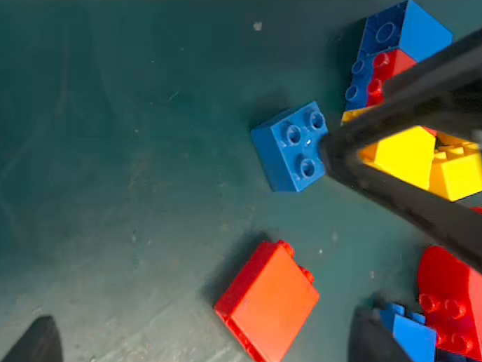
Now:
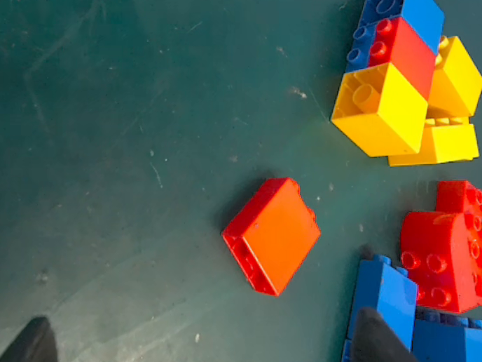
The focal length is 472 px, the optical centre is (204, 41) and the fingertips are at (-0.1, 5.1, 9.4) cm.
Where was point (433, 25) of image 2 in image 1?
[437, 49]
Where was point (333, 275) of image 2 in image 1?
[342, 330]
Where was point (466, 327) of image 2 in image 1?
out of view
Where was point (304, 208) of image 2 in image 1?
[299, 272]
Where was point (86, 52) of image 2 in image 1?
[56, 149]
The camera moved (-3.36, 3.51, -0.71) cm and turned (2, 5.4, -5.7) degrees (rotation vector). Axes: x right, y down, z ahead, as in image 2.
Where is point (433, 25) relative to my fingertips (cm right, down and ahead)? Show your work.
Same point in image 1: (437, 49)
Lens distortion: small
Corrected for the turn = (437, 49) rotated by (-2, -5.4, 5.7) degrees = (382, 85)
Disparity in y = 85 − 25 = 60 px
Pixels from centre = 85 − 41 = 44 px
Depth = (focal length × move down − pixels from centre × move ahead) / disparity = (472 × 3.51 − 44 × (-0.71)) / 60 = (1656.72 − (-31.24)) / 60 = 1687.96 / 60 = 28.1 cm
Right of the camera = (x − centre x) × depth / focal length = (433 − 204) × 28.1 / 472 = 13.6 cm
Down from the camera = (y − centre y) × depth / focal length = (25 − 41) × 28.1 / 472 = -1.0 cm
From the fingertips = (right, down, depth) − fingertips = (13.6, -1.0, 28.1) − (-0.1, 5.1, 9.4) = (13.7, -6.1, 18.7) cm
If I closed now, would that point be between the fingertips? no
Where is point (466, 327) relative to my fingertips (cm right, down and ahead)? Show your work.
Same point in image 1: out of view, so can't triangulate
Depth by eye ≈ 25.4 cm
Right of the camera ≈ 14.2 cm
Down from the camera ≈ 14.3 cm
From the fingertips = (right, down, depth) − fingertips = (14.2, 14.3, 25.4) − (-0.1, 5.1, 9.4) = (14.3, 9.2, 16.0) cm
If I closed now, would that point be between the fingertips? no
